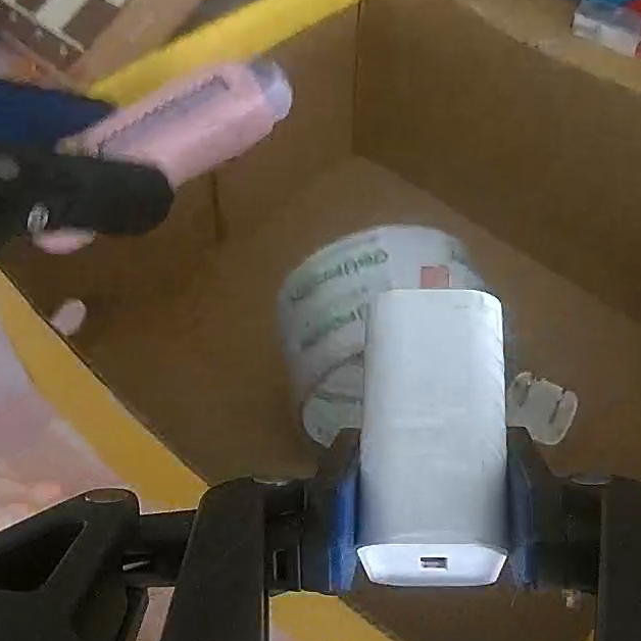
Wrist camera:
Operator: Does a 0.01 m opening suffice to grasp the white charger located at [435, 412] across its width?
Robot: no
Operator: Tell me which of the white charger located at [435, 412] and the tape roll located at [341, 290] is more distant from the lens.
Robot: the tape roll
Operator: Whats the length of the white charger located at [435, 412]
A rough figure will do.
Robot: 0.05 m
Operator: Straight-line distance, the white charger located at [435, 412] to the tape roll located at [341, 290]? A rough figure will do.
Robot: 0.13 m
